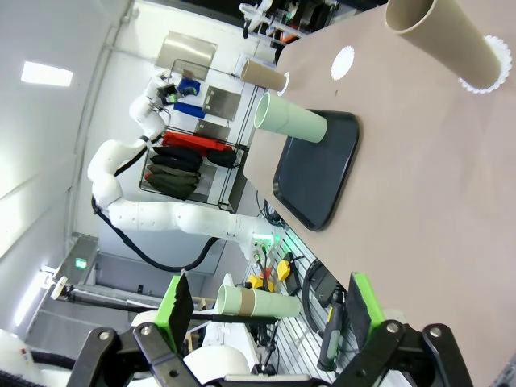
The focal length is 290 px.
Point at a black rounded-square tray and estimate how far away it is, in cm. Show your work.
Pixel: (312, 171)
Edge pixels: (295, 216), (333, 111)
Size in the image = sqrt((333 - 295)**2 + (216 - 111)**2) = 112 px
Actual size ~ 26.5 cm
Depth = focal length * actual size / size in the image = 290 * 26.5 / 112 = 68.6 cm
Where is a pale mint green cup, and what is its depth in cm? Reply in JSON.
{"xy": [278, 116], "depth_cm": 61.2}
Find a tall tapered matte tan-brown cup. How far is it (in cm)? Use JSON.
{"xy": [256, 74], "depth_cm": 96.6}
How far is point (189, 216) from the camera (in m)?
1.016
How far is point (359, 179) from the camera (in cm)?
52.3
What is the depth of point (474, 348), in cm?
23.6
